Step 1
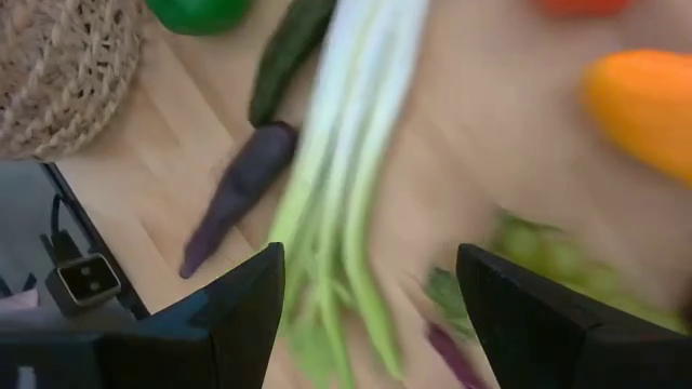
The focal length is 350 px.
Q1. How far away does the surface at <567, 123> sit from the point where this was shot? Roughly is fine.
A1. I'd say 218 mm.

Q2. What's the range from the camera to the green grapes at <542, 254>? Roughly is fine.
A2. 193 mm or so.

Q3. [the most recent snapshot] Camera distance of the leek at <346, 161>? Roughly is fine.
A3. Around 239 mm.

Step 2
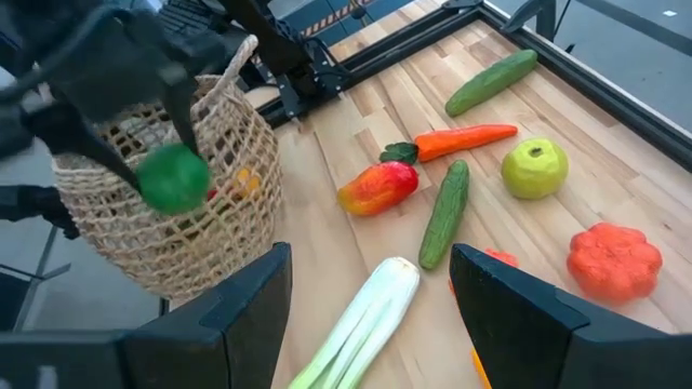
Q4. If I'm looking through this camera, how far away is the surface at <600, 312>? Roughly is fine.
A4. Estimated at 63 mm.

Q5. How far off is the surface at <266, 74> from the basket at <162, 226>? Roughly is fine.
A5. About 539 mm.

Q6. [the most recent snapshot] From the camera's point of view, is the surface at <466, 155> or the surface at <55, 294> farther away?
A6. It's the surface at <55, 294>.

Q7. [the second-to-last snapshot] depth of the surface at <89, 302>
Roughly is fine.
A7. 323 mm from the camera.

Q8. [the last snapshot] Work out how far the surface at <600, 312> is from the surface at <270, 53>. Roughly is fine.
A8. The distance is about 647 mm.

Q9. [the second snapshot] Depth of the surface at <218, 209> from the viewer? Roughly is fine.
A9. It's 463 mm away.

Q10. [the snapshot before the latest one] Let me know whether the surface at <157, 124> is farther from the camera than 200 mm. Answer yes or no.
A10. yes

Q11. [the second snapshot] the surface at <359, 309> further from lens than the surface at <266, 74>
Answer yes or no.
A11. no

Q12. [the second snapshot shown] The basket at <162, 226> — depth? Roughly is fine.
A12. The camera is 439 mm from the basket at <162, 226>.

